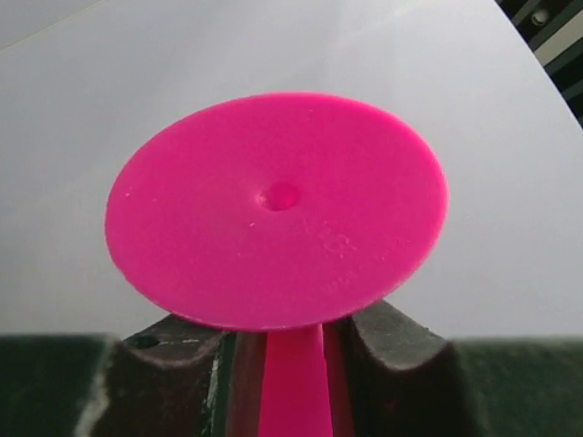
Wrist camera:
Question: In this picture, how far from the camera is the spot at [222, 37]?
A) 37.6in B) 54.2in C) 26.1in D) 18.1in
Answer: C

Question: How do the spot at [311, 139] and the spot at [526, 309] compare, which is closer to the camera?
A) the spot at [526, 309] B) the spot at [311, 139]
Answer: B

Question: is the spot at [532, 6] more distant from the lens than the spot at [141, 91]
A) Yes B) No
Answer: A

Question: I need the actual distance from the spot at [222, 37] to the spot at [311, 139], not the on-screen one.
A) 47.1in B) 23.9in
Answer: B

Question: how far is it the spot at [423, 175] to the spot at [58, 309]
A) 13.9in B) 25.0in
Answer: B

Question: From the camera's point of view, is the spot at [423, 175] or the spot at [58, 309] farther away?
A) the spot at [58, 309] B) the spot at [423, 175]
Answer: A

Question: Find the distance between the spot at [532, 6] and the spot at [141, 91].
A) 101.5in B) 467.2in C) 217.8in
Answer: A

